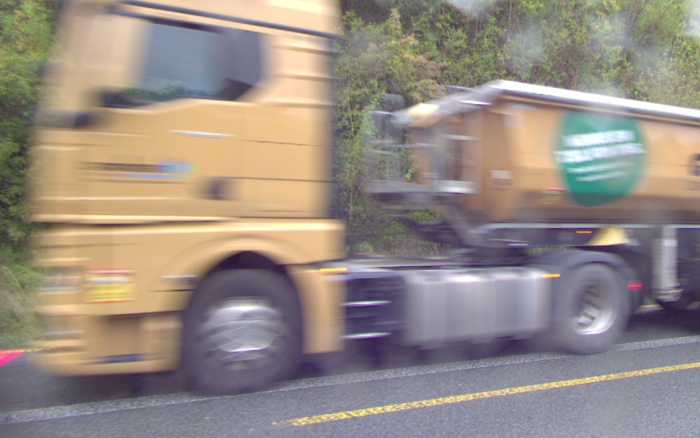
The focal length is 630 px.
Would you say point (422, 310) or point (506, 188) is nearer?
point (422, 310)

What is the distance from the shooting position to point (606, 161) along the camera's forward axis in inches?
280

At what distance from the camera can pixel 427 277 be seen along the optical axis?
6.19 metres

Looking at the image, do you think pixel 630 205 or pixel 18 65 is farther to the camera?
pixel 18 65

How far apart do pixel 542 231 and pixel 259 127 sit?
4.03 m

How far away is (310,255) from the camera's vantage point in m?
5.61

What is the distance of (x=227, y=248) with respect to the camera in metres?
2.41

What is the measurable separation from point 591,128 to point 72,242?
620 centimetres

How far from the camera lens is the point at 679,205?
7851 millimetres

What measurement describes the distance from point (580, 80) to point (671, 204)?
7.32ft

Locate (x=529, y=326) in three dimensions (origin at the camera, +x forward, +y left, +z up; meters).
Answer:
(6.55, -1.93, -1.12)

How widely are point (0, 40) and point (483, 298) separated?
35.5 feet

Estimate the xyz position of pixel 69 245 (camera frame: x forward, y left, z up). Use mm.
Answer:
(2167, 869, -80)

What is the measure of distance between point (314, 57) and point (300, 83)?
24cm

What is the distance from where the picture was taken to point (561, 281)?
740 centimetres

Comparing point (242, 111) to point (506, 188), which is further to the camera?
point (506, 188)

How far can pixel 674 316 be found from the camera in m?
7.42

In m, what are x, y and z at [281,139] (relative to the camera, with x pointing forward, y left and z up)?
(5.57, 0.57, 0.66)

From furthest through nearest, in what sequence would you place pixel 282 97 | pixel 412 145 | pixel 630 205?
pixel 630 205, pixel 412 145, pixel 282 97

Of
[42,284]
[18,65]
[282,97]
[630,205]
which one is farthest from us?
[18,65]

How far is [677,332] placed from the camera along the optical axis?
748 centimetres

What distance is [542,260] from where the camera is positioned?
7335 millimetres

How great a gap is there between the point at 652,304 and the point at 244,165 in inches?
212
